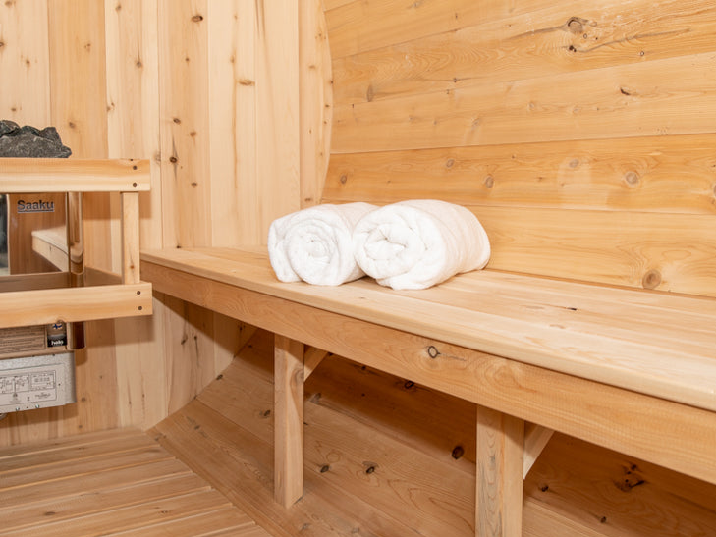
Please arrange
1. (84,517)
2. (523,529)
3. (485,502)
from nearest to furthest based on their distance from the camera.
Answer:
(485,502)
(523,529)
(84,517)

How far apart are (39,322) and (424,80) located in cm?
119

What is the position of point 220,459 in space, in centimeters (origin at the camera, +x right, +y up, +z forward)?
(-39, -55, 227)

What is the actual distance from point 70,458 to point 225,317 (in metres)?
0.71

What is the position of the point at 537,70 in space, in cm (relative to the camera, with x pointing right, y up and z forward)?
(42, 46, 185)

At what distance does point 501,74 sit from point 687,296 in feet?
2.38

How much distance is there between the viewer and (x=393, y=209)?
5.49 feet

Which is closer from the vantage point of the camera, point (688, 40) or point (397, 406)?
point (688, 40)

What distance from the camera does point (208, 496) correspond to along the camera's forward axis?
2.01 meters

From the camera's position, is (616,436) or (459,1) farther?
(459,1)

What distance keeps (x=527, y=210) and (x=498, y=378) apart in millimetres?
830

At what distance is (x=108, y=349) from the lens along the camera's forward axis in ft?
8.22

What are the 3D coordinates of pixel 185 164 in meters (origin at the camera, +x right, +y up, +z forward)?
(-0.56, 0.34, 2.55)

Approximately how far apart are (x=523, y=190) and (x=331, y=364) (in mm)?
832

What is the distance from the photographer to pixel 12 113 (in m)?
2.28

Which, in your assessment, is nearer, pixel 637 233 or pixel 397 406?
pixel 637 233

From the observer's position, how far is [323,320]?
1552mm

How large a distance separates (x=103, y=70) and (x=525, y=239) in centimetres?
139

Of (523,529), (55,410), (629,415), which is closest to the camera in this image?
(629,415)

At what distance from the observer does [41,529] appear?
1805 mm

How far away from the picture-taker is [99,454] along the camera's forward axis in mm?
2303

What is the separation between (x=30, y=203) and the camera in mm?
2036

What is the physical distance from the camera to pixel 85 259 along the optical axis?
2417 millimetres
